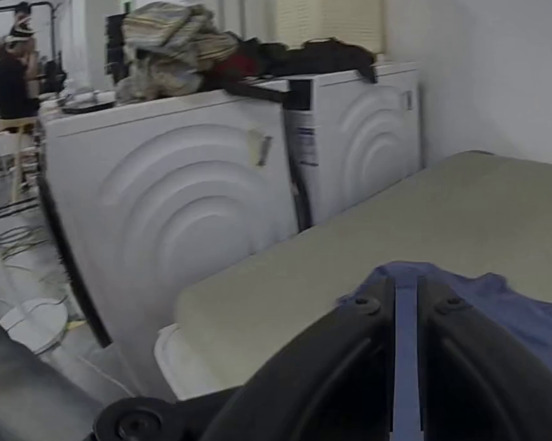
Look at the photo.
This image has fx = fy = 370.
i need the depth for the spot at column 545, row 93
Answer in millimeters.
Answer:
939 millimeters
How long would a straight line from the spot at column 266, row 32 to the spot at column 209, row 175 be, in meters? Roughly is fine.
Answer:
1.25 meters
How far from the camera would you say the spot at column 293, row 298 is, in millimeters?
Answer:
653 millimeters
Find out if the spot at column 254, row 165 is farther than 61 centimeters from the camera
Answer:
yep
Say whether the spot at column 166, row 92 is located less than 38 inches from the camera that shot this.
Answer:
yep
